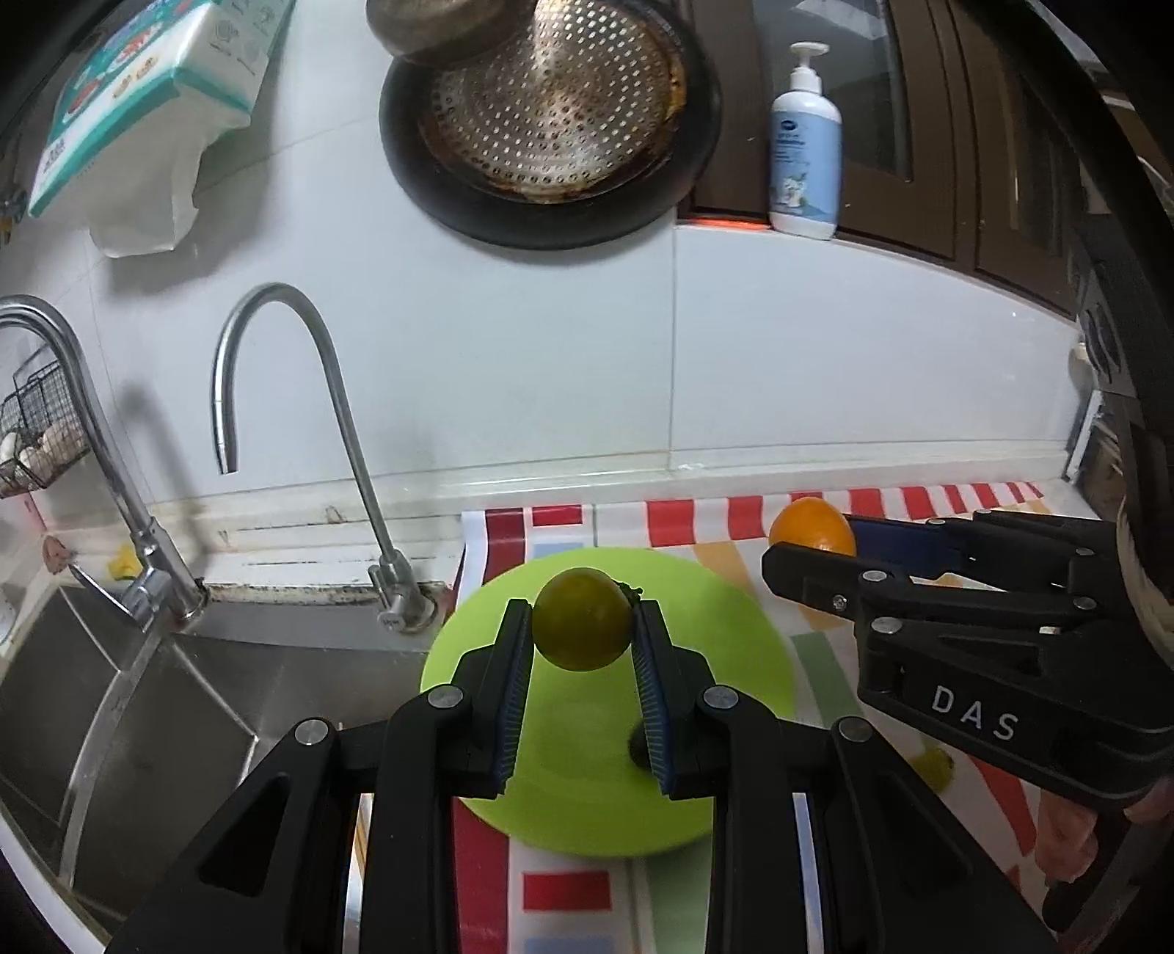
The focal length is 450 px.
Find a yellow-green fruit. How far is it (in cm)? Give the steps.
Position in the image: (582, 621)
Edges: (579, 671), (586, 567)
Size in pixels = sqrt((586 - 579)^2 + (671 - 567)^2) = 104 px
Actual size ≈ 2.8 cm
Depth = focal length * actual size / size in pixels = 450 * 2.8 / 104 = 12.1 cm
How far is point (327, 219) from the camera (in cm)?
24.4
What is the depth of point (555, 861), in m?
0.17
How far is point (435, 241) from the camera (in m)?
0.27
